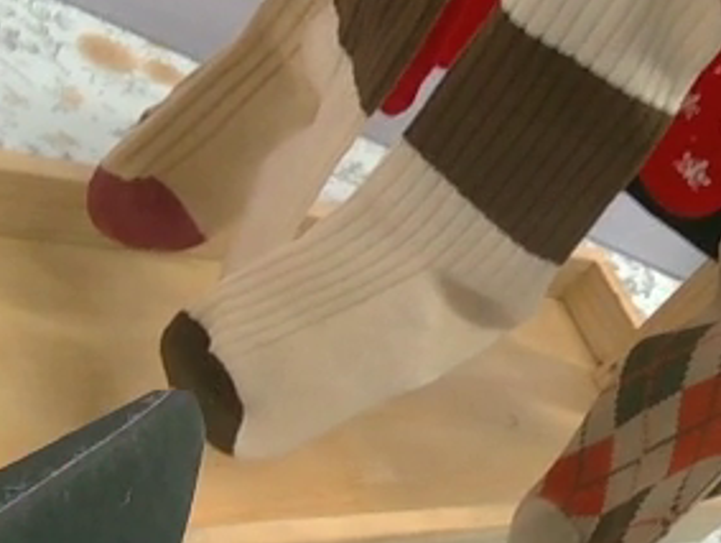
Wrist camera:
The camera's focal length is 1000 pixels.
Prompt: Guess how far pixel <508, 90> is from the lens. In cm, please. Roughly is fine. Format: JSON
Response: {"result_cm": 31}

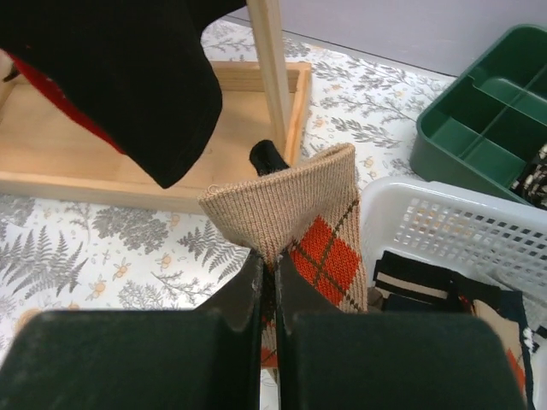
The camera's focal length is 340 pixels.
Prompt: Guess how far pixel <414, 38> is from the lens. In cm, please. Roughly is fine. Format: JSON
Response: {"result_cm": 52}

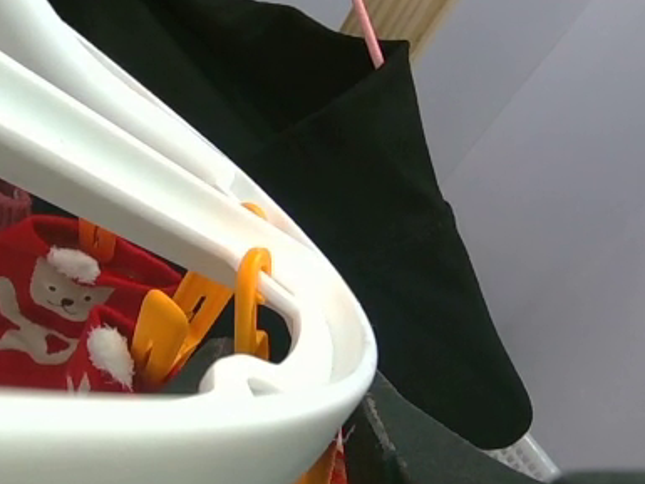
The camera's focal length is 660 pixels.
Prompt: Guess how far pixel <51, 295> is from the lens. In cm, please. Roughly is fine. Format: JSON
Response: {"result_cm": 27}

